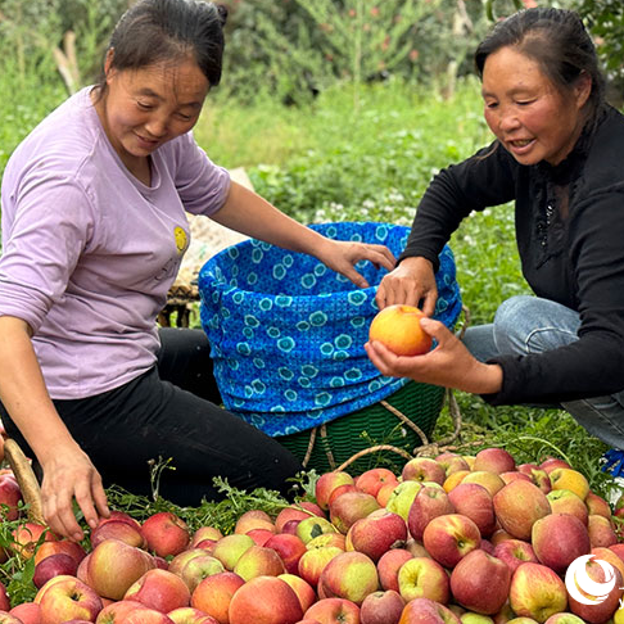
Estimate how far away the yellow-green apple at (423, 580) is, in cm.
180.2
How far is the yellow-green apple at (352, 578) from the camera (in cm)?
184.3
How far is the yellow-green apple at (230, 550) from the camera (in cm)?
201.6
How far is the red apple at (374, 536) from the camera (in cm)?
194.5
